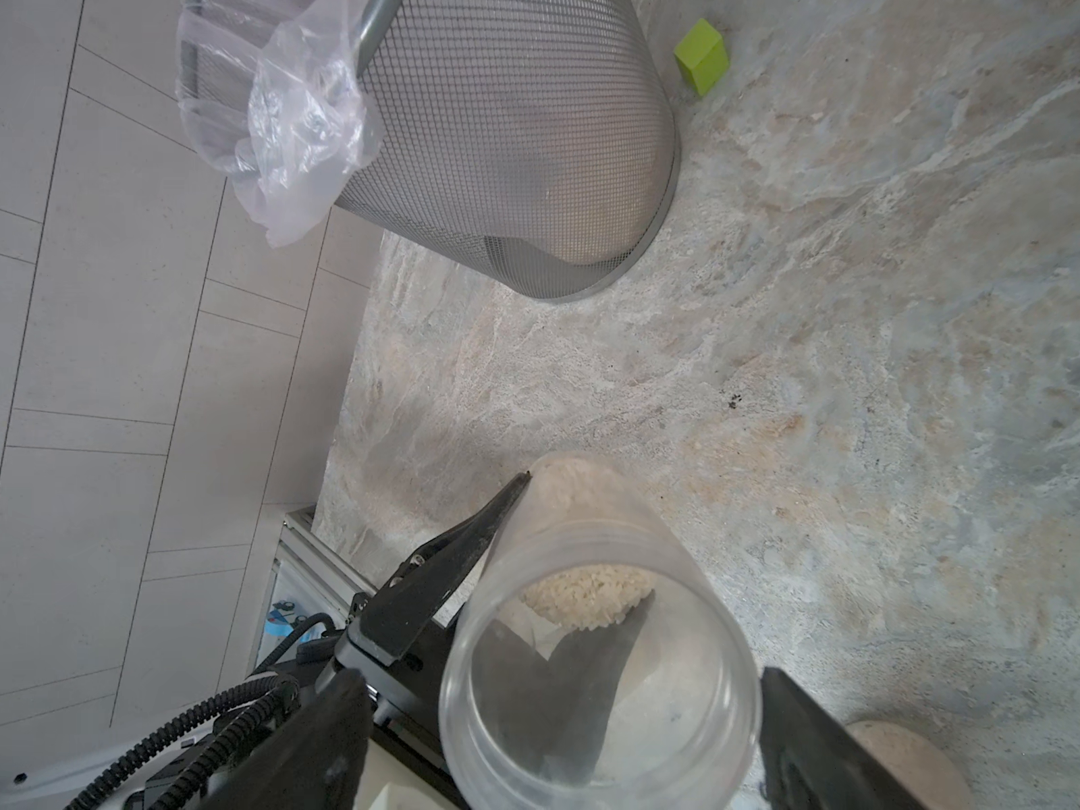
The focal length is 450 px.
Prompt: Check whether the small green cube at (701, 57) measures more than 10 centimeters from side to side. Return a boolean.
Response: false

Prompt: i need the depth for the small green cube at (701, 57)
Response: 0.370 meters

